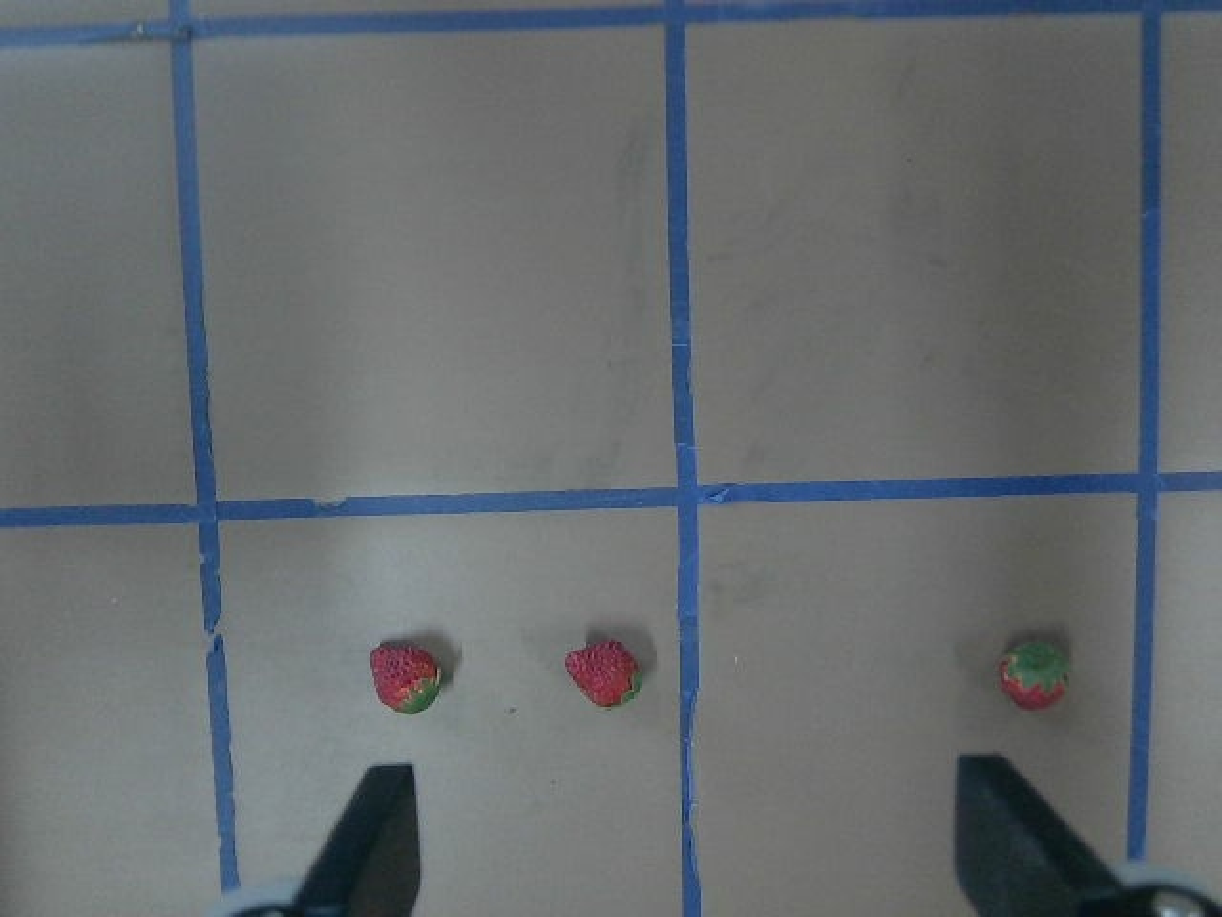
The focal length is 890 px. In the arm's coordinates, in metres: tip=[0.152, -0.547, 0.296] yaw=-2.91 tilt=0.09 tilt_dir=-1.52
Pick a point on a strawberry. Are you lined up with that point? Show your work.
Strawberry: pixel (604, 669)
Going straight down, the gripper lands at: (635, 566)
Offset right in the image ≈ -0.017 m
Offset up in the image ≈ -0.046 m
Image right, in the arm's axes = (cos(yaw), sin(yaw)) = (cos(-2.91), sin(-2.91)) = (-0.973, -0.230)
Image up, in the arm's axes = (-sin(yaw), cos(yaw)) = (0.230, -0.973)
Move = offset right × image right + offset up × image up = -0.017 × (-0.973, -0.230) + (-0.046) × (0.230, -0.973) = (0.006, 0.049) m
New position = tip + move = (0.152, -0.547) + (0.006, 0.049) = (0.158, -0.498) m
Length of the move = √(0.006² + 0.049²) = 0.049 m
Lined up (within 0.02 m)? 0.049 ≥ 0.02, so no
